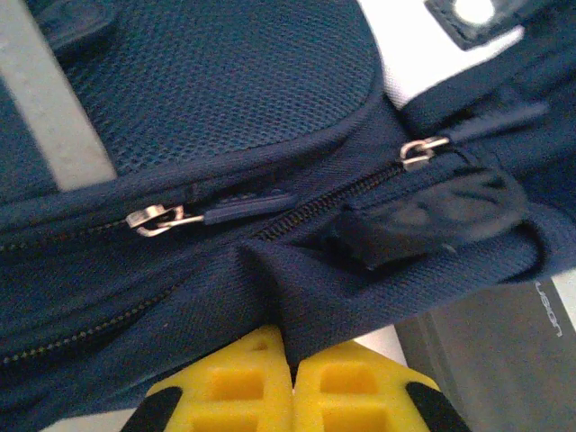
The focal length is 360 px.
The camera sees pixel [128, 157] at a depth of 7.2 cm.
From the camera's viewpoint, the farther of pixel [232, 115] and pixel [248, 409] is pixel [232, 115].
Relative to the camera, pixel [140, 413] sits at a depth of 5.6 cm.
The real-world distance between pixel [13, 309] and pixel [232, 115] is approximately 6.2 cm.
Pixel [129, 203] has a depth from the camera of 7.2 cm.
